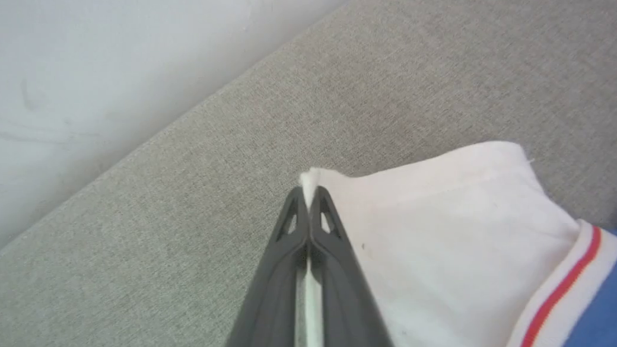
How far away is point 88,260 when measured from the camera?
159mm

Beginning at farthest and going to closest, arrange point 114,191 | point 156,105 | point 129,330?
1. point 156,105
2. point 114,191
3. point 129,330

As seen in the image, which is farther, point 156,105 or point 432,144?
point 156,105

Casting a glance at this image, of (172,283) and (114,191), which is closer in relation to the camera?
(172,283)

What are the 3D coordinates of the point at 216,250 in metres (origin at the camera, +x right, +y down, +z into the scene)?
(-0.047, 0.040, 0.151)

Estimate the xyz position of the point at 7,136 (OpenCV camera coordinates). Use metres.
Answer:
(-0.249, -0.031, 0.239)

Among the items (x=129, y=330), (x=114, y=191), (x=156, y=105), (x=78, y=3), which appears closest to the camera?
(x=129, y=330)

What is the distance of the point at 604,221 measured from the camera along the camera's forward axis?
0.132 meters

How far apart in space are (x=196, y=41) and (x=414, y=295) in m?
0.277

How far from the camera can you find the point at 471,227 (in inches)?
5.34

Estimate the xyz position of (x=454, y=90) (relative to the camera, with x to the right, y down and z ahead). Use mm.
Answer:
(83, -48, 163)

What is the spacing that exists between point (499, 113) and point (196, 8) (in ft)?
0.818

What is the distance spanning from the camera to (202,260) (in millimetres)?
150

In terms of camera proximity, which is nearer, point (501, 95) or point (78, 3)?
point (501, 95)

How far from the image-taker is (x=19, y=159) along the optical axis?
0.856 feet

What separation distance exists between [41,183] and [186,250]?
0.747ft

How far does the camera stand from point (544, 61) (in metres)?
0.162

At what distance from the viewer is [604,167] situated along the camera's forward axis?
139 millimetres

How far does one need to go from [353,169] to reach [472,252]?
69 mm

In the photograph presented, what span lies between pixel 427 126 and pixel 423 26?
0.072 meters

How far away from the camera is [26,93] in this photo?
0.725ft

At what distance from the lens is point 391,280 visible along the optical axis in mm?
137
